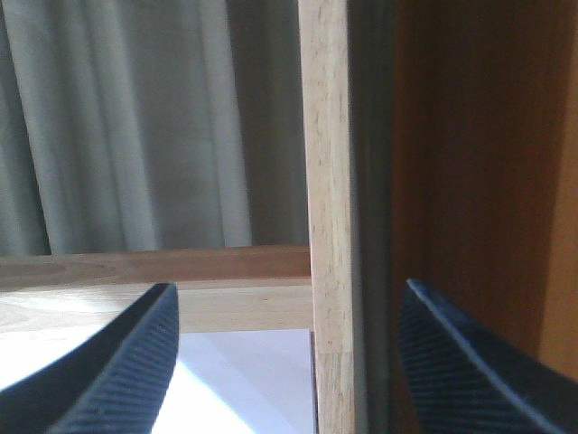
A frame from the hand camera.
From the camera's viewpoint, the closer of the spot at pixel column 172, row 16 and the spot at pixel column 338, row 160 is the spot at pixel column 338, row 160.
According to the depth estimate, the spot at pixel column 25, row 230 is 58.7 centimeters from the camera.
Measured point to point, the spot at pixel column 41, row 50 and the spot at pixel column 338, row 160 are 52.0 centimeters apart.
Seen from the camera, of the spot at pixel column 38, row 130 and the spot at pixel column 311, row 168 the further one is the spot at pixel column 38, row 130.
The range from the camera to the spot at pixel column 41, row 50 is 53.5 centimeters.
